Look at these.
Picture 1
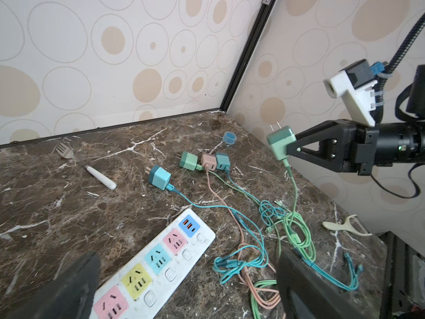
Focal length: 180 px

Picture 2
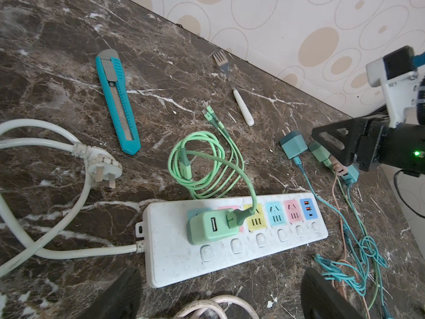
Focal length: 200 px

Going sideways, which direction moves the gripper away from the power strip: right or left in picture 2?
Left.
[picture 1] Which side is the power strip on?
Left.
